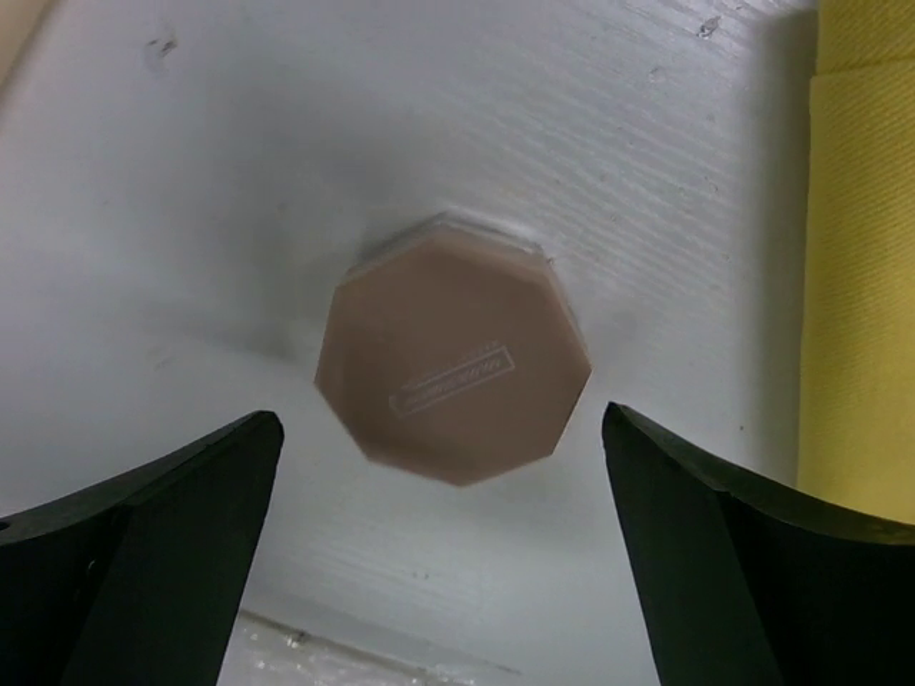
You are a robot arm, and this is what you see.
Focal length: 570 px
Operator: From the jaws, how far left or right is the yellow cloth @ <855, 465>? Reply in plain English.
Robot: 10.9 cm to the right to line up with the yellow cloth @ <855, 465>.
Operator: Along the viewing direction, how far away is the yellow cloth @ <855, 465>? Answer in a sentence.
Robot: It's 14.6 cm away.
